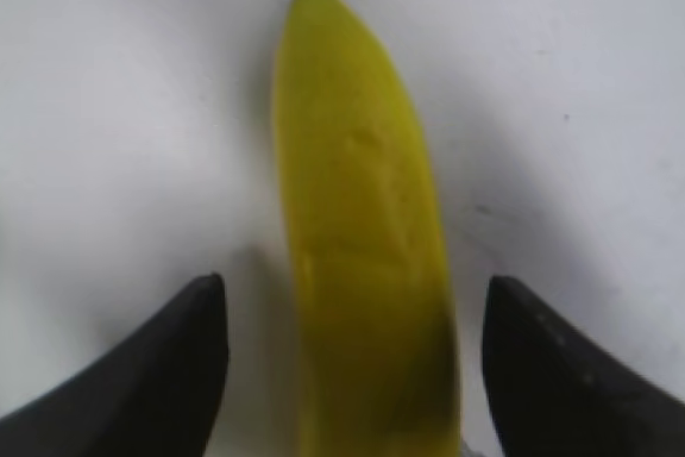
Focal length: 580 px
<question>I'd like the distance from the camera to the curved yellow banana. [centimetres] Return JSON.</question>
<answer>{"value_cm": 10.9}</answer>
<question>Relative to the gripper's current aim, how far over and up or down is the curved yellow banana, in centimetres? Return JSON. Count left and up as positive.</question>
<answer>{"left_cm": -0.2, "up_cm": 2.3}</answer>
